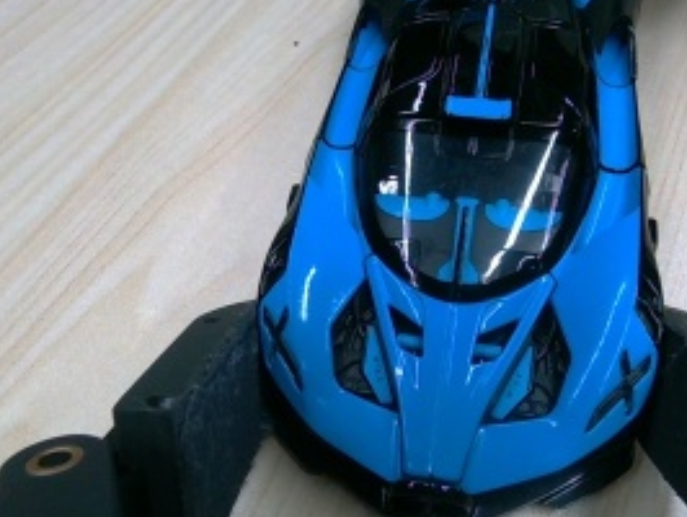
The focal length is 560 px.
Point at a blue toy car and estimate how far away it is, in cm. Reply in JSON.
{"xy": [461, 308], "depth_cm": 8.3}
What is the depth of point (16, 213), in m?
0.138
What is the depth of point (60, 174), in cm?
14.3
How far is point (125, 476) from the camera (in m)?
0.063
